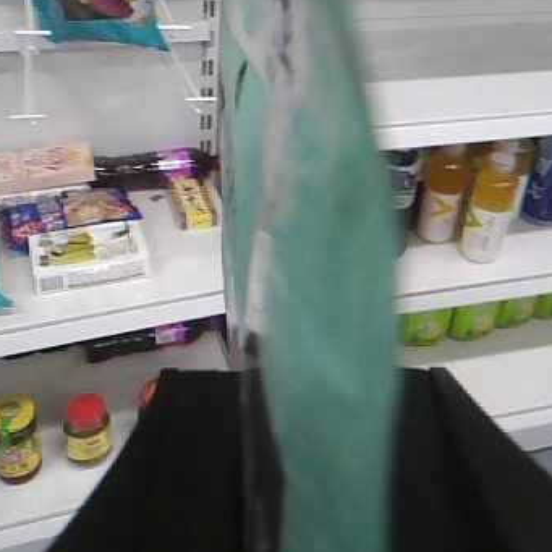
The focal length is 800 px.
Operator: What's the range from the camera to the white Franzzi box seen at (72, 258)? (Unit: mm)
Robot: I'd say 1078 mm.
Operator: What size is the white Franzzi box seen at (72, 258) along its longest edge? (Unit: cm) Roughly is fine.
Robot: I make the white Franzzi box seen at (72, 258) about 15 cm.
